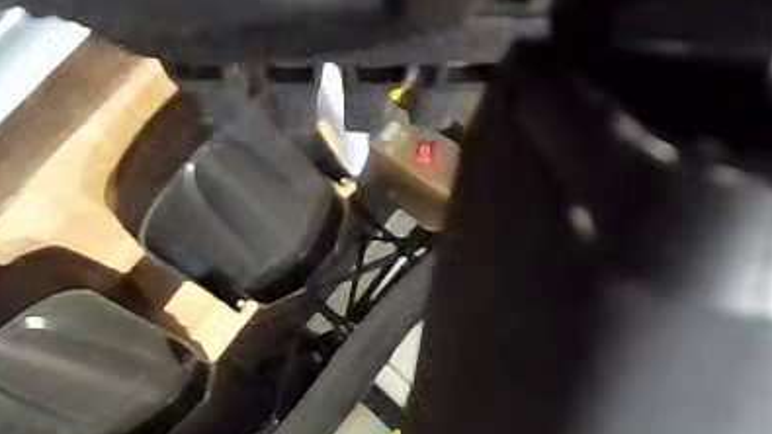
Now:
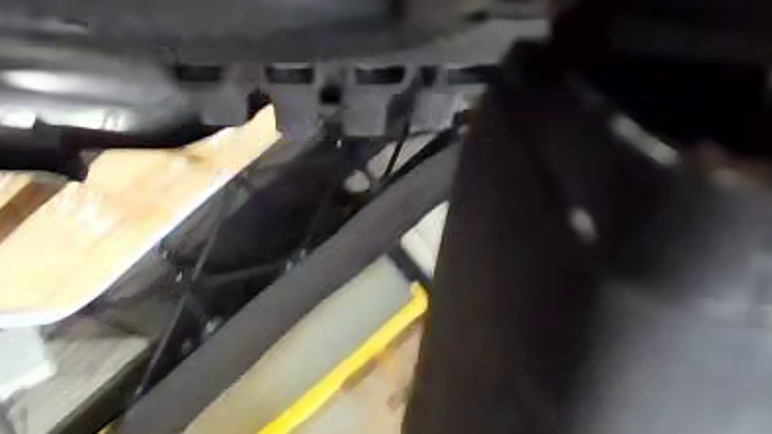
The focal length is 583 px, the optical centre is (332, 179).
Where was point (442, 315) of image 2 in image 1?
on the gripper
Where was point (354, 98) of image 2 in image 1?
on the gripper
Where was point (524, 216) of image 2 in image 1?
on the gripper
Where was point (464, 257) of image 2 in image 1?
on the gripper
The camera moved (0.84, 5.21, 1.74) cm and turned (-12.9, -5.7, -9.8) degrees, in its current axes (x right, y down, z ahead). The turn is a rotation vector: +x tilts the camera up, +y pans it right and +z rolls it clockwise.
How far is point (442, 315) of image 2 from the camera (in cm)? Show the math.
Match in image 1: it moves with the camera, so can't triangulate
Depth by eye ≈ 6.5 cm
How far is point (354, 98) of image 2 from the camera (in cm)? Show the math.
Match in image 1: it moves with the camera, so can't triangulate
Depth by eye ≈ 9.4 cm
